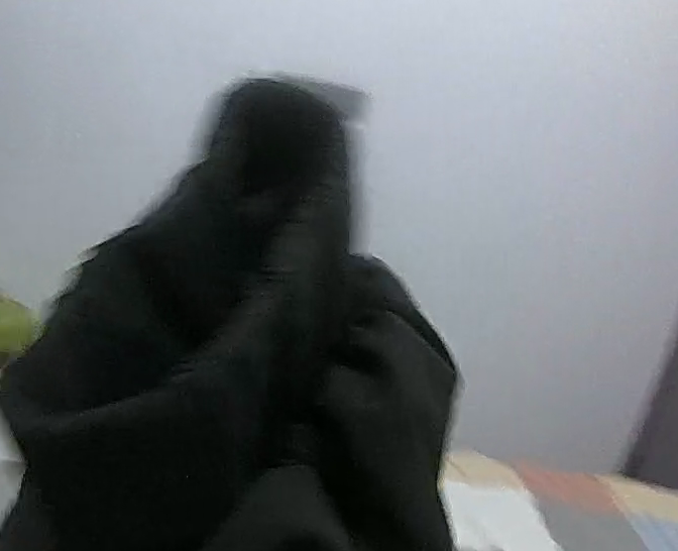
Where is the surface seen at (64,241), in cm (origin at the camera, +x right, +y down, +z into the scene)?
(-81.4, -13.2, 174.8)

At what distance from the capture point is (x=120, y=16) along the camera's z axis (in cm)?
161.3

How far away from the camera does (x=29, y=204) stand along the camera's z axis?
170.2cm

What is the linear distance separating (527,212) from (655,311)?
593mm

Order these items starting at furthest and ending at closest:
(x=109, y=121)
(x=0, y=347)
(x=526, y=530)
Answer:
(x=109, y=121)
(x=0, y=347)
(x=526, y=530)

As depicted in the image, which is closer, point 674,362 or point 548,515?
point 548,515

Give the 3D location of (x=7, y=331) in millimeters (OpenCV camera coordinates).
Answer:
(-879, 114, 1491)

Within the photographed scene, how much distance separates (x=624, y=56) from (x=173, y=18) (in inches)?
52.83

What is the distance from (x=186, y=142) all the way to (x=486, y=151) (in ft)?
2.833

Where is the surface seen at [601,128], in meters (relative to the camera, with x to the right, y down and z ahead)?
(0.817, -0.497, 1.801)

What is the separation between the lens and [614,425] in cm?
204.9

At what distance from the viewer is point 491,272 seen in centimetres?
189.5

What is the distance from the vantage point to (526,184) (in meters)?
1.833

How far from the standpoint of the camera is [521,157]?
5.945 ft

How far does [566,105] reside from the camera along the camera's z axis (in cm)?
178.2

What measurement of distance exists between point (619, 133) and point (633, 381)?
85.4cm

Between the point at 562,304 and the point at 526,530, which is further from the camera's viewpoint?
the point at 562,304

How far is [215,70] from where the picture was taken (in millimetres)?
1685

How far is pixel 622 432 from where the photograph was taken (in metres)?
2.059

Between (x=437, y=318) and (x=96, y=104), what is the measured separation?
1.204 metres

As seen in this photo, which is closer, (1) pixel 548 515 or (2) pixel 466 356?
(1) pixel 548 515

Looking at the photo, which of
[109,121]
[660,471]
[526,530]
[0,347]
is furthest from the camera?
[660,471]

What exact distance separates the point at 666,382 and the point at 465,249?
0.909 m
